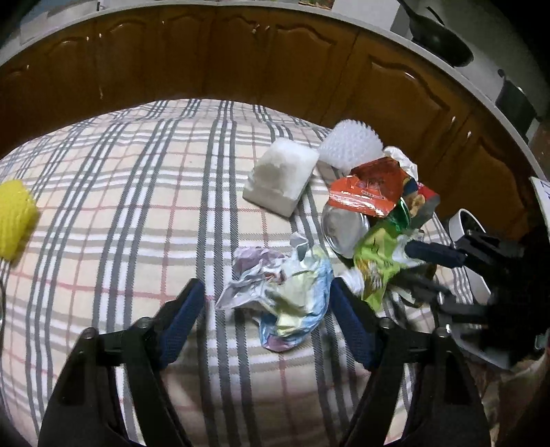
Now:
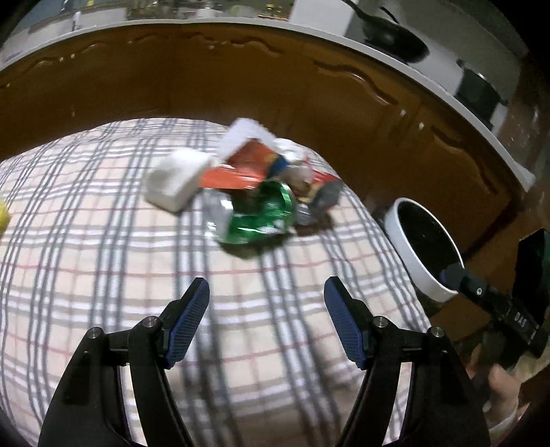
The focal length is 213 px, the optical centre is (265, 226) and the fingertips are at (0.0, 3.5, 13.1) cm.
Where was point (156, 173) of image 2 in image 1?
[265, 168]
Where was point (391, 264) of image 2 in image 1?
[459, 274]
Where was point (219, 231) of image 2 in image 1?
[343, 243]
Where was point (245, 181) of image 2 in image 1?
[384, 202]
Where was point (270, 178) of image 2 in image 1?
[399, 199]
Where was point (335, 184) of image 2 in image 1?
[433, 201]
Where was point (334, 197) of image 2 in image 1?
[430, 212]
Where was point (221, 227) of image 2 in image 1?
[347, 240]
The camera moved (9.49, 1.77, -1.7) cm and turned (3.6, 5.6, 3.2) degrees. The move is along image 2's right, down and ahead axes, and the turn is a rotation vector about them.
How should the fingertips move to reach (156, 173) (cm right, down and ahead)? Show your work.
Same point in image 1: (265, 168)
Lens distortion: too large to triangulate
Estimated depth ≈ 20.0 cm
Right of the camera ≈ -11.5 cm
Down from the camera ≈ -5.6 cm
From the fingertips = (right, down, depth) - fingertips = (-11.5, -5.6, 20.0) - (0.0, 3.5, 13.1) = (-11.5, -9.1, 6.9) cm
Would closing now pinch that exact spot? no
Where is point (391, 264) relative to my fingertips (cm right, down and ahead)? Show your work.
Same point in image 1: (459, 274)
Lens distortion: too large to triangulate
Estimated depth ≈ 23.6 cm
Right of the camera ≈ 16.2 cm
Down from the camera ≈ 5.0 cm
From the fingertips = (right, down, depth) - fingertips = (16.2, 5.0, 23.6) - (0.0, 3.5, 13.1) = (16.2, 1.5, 10.5) cm
Would closing now pinch that exact spot? no
